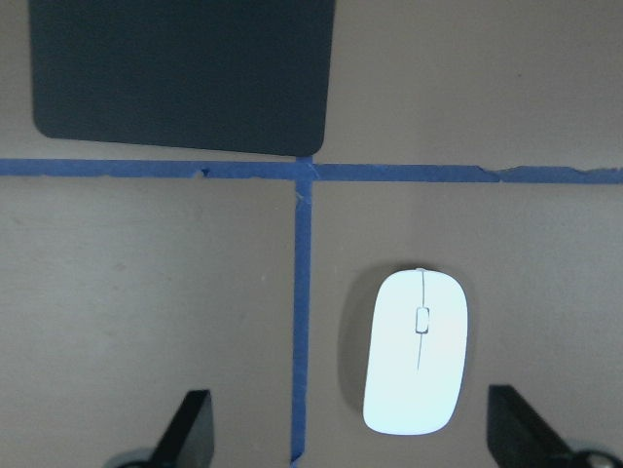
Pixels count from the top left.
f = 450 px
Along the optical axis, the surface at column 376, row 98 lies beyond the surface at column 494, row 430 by 99 millimetres.
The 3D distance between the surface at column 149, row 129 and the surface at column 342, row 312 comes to 148 millimetres.
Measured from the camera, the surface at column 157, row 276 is 261 millimetres away.
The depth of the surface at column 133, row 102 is 236 millimetres.
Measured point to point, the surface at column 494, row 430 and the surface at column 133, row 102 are 220 millimetres apart.
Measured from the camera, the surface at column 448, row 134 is 245 millimetres away.
